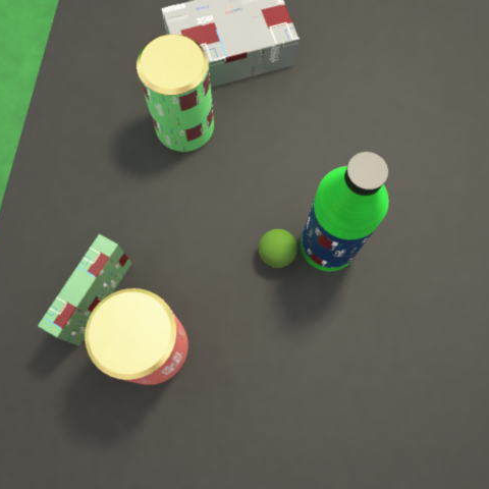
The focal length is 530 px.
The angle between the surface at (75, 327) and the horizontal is 90°.
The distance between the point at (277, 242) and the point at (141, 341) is 17 cm.
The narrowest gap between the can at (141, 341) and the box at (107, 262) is 3 cm.
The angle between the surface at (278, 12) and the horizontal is 0°.
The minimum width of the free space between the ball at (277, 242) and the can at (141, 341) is 10 cm.
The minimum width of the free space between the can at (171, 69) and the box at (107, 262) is 13 cm.
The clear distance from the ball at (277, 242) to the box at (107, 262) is 13 cm.
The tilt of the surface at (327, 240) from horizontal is 90°.
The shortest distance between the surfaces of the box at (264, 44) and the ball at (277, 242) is 19 cm.
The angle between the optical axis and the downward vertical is 17°.
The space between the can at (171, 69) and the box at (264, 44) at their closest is 1 cm.
